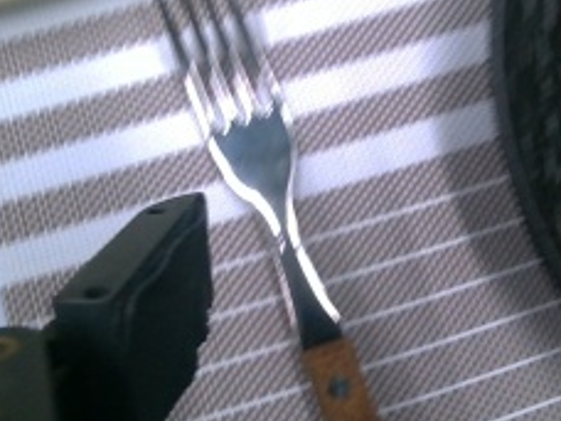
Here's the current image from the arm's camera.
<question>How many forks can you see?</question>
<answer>Just one</answer>
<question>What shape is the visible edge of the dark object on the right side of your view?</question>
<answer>Curved, like part of a circle</answer>
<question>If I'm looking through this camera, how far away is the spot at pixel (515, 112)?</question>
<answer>Around 12.9 cm.</answer>
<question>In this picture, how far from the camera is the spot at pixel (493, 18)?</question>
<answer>13.0 cm, roughly.</answer>
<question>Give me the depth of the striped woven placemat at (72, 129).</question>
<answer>It's 15.9 cm away.</answer>
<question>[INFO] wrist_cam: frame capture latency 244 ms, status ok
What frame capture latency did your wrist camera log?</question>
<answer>The logged frame capture latency was 244 ms.</answer>
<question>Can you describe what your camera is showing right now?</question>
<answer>I see a steel fork with a brown wooden handle lying on a striped woven surface in white and greyish brown. A black gripper part shows at the lower left, and part of a dark object with a curved rim is at the right edge.</answer>
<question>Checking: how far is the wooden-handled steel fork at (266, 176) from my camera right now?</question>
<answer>It's about 15.3 cm away.</answer>
